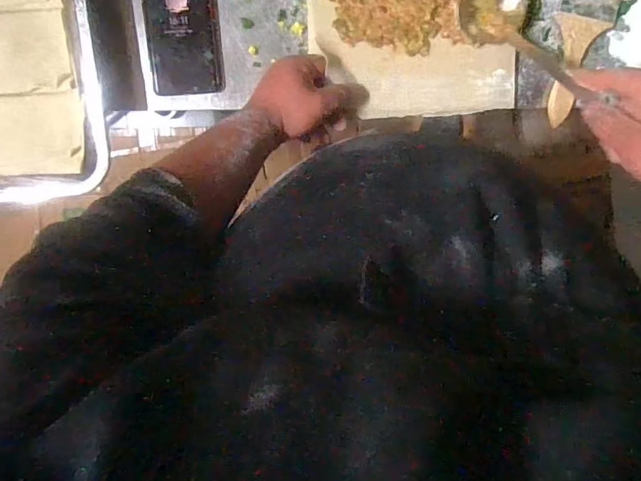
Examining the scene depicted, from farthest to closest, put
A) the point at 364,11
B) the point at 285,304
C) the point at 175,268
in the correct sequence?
the point at 364,11 → the point at 285,304 → the point at 175,268

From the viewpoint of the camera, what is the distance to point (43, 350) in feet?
0.822

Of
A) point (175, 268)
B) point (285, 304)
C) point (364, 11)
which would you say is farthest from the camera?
point (364, 11)

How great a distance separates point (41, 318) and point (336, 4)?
414mm

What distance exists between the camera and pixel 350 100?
0.495 meters

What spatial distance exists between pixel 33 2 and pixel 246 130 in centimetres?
29.7

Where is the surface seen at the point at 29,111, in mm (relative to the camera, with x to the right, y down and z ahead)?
(-330, -149, 520)

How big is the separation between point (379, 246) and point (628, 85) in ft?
0.837

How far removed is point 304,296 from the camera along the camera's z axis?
1.217 ft

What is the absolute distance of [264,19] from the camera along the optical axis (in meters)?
0.504

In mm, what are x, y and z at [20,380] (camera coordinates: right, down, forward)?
(-146, 67, 239)

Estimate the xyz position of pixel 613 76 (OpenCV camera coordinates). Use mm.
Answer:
(257, -144, 387)

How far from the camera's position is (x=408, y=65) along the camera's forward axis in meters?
0.508

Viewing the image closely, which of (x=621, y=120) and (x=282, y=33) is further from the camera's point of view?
(x=282, y=33)

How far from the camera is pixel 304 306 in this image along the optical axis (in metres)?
0.372

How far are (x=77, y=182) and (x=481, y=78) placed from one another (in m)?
0.463

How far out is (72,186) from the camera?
1.646ft

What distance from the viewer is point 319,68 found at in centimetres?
47.9

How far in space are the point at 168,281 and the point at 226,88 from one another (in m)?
0.290

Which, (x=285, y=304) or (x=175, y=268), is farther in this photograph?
(x=285, y=304)

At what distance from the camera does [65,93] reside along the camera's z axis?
51.2 cm

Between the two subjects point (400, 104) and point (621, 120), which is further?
point (400, 104)

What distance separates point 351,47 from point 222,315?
329 mm
